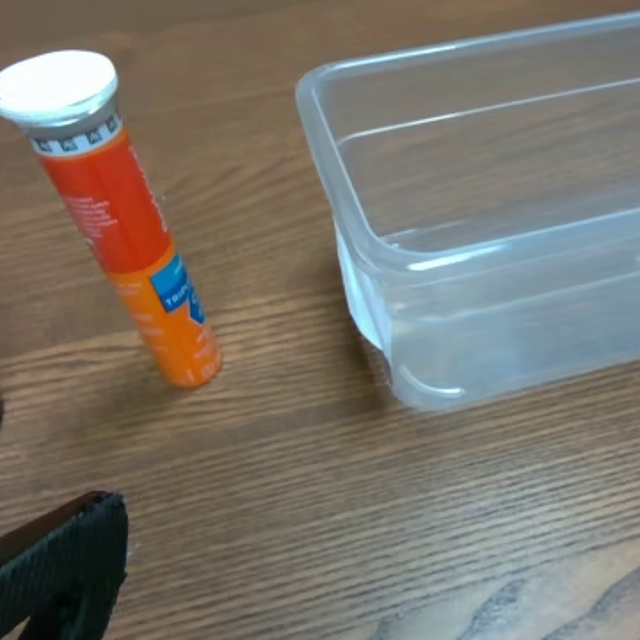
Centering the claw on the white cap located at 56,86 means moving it 9.6 cm to the left and 6.1 cm up.
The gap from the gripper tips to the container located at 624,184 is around 30.5 cm.
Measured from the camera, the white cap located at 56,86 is 16.0 cm away.
